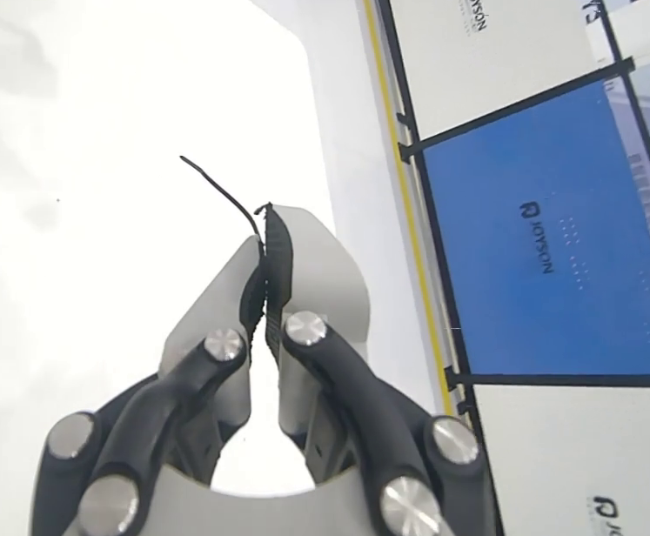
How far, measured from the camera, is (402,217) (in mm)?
2318

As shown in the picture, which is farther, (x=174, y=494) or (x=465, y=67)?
(x=465, y=67)

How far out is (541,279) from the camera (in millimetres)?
2126

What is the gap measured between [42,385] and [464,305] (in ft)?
7.580

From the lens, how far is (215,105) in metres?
0.429

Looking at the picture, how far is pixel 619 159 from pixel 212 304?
7.901ft

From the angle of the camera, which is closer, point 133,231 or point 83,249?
point 83,249

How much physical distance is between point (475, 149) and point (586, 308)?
3.276 feet

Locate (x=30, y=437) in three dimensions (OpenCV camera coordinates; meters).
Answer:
(-0.191, 0.110, 0.235)

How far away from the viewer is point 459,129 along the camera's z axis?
242.0 cm

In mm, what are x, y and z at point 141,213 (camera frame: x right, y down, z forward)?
(-163, -49, 329)

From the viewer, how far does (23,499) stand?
0.228m

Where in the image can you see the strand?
(221, 190)

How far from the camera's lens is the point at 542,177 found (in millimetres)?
2165

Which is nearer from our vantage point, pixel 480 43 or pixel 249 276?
pixel 249 276

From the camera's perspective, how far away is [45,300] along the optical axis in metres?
0.255

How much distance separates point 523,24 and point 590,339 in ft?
5.532

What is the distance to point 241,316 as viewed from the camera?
0.097 metres
